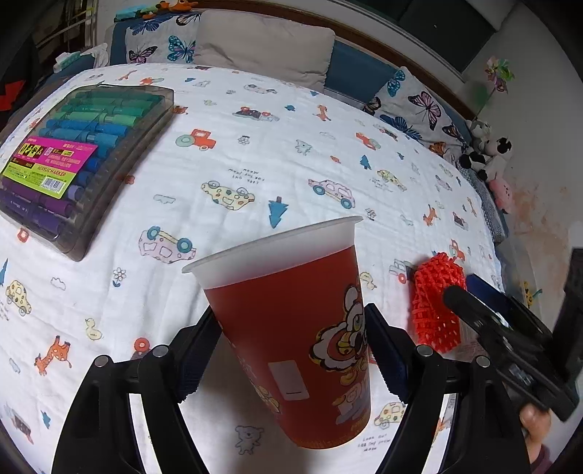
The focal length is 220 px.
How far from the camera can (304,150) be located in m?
0.24

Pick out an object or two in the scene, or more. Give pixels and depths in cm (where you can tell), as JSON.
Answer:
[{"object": "white quilt", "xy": [292, 157], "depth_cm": 23.4}, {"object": "net", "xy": [435, 303]}, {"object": "red paper cup", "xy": [292, 328], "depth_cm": 7.5}]

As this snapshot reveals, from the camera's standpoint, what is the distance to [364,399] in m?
0.09

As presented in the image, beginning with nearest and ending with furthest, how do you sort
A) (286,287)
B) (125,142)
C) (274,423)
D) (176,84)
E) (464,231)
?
(286,287) → (274,423) → (125,142) → (176,84) → (464,231)

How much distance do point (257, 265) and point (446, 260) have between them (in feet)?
0.65

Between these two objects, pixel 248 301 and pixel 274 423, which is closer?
pixel 248 301

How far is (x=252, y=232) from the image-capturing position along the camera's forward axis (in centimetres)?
18.2

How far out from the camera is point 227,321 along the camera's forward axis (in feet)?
0.27

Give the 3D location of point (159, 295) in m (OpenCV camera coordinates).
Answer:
(-0.094, 0.033, 0.138)

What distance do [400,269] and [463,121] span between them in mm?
1372

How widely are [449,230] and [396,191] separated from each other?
0.377ft

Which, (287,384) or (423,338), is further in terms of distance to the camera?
(423,338)

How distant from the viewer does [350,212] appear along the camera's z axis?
225 mm

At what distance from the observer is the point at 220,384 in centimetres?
12.4

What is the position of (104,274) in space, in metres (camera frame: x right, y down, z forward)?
(-0.143, 0.020, 0.127)

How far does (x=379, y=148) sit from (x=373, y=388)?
0.32 meters

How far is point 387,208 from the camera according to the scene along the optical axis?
0.25 meters

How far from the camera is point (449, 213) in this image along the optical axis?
309mm
